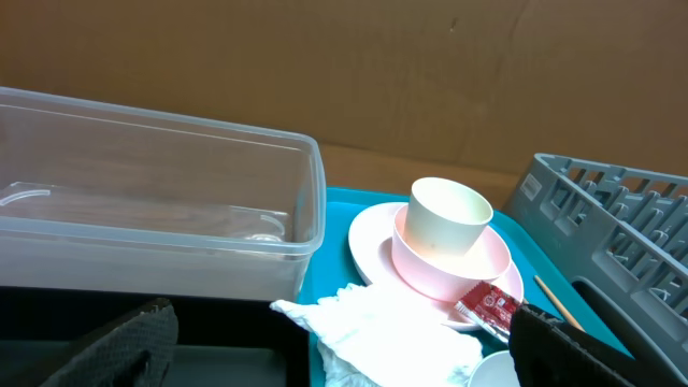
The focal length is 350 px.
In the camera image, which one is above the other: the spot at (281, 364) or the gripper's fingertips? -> the gripper's fingertips
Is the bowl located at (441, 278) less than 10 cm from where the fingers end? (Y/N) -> N
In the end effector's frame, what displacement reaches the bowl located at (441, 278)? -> 8.5 cm to the right, 12.8 cm down, 17.1 cm forward
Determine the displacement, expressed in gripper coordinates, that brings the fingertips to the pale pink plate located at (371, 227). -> 3.0 cm to the right, 13.4 cm down, 26.6 cm forward
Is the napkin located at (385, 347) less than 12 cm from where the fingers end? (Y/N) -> N
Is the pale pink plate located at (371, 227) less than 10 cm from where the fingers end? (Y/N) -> N
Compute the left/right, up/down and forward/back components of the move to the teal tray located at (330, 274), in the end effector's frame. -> 1.3 cm to the left, 14.7 cm down, 20.0 cm forward
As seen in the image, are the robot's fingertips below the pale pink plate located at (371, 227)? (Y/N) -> Y
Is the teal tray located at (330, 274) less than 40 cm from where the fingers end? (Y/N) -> Y
